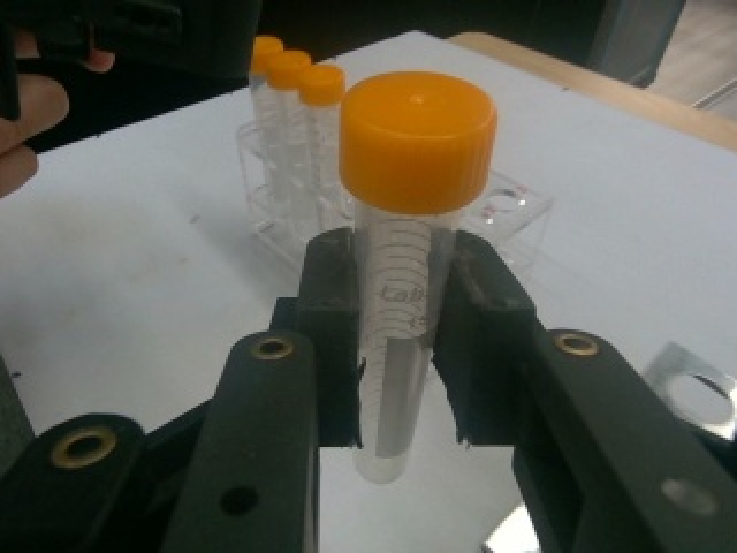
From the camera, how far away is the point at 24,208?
33.6 centimetres

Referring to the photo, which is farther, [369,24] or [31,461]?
[369,24]

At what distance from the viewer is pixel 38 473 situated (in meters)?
0.05

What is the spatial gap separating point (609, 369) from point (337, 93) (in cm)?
17.3

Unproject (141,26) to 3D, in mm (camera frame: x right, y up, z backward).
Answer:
(-58, 64, -126)

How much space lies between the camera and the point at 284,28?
1136mm

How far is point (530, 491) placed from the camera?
7.8 centimetres

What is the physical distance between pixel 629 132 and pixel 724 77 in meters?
2.31

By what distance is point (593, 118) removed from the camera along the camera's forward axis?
0.44 meters

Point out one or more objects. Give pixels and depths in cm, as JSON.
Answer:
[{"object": "cap", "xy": [418, 139], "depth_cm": 5.6}]

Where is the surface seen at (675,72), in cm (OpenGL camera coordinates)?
(133.8, 88.9, -219.2)

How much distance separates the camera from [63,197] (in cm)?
34.7

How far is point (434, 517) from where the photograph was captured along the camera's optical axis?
0.661 feet

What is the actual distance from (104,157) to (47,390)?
0.21 m

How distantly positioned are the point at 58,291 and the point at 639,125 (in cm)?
45.7

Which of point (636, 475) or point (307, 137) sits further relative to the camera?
point (307, 137)

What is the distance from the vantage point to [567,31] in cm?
138.3

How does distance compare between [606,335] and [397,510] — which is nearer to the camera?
[397,510]
